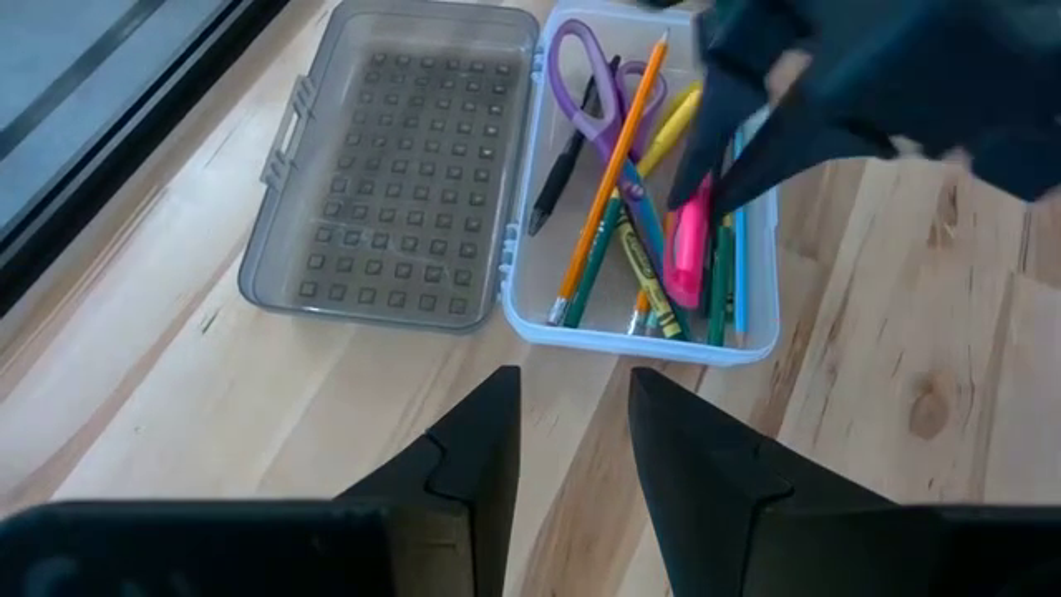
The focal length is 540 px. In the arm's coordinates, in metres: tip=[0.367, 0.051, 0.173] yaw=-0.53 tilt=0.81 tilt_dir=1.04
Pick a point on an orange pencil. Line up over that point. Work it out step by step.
Orange pencil: pixel (612, 174)
Where the gripper would land: (557, 498)
Offset right in the picture ≈ 0.032 m
Offset up in the picture ≈ 0.166 m
Picture right, in the arm's axes = (cos(yaw), sin(yaw)) = (cos(-0.53), sin(-0.53)) = (0.863, -0.506)
Picture up, in the arm's axes = (-sin(yaw), cos(yaw)) = (0.506, 0.863)
Move = offset right × picture right + offset up × picture up = 0.032 × (0.863, -0.506) + 0.166 × (0.506, 0.863) = (0.112, 0.127) m
Goal = tip + move = (0.367, 0.051) + (0.112, 0.127) = (0.479, 0.178) m
Distance to move = √(0.112² + 0.127²) = 0.169 m
Lined up to begin with (within 0.02 m)? 0.169 ≥ 0.02, so no
